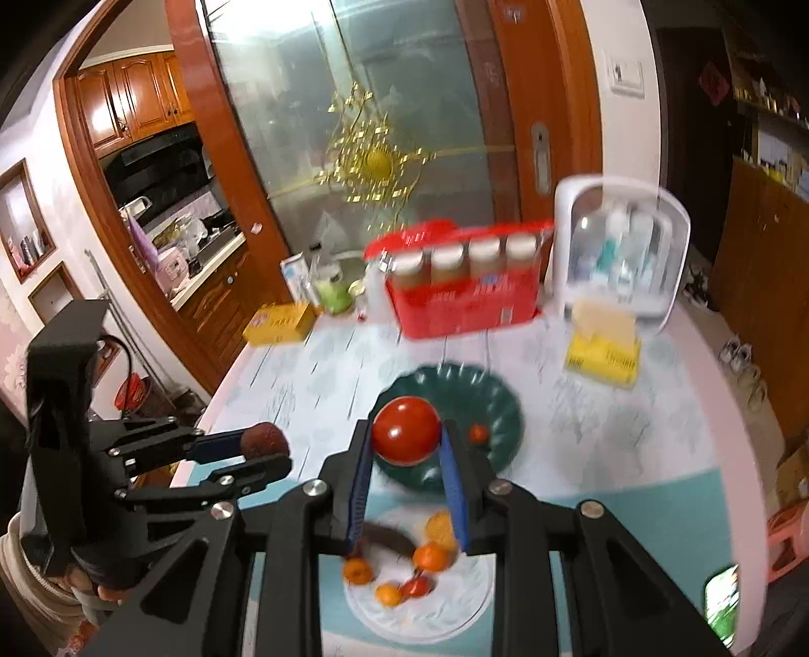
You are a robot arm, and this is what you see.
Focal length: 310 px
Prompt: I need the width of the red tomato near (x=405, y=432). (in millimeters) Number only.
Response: 26

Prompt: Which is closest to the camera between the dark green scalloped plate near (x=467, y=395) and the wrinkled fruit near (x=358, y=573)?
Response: wrinkled fruit

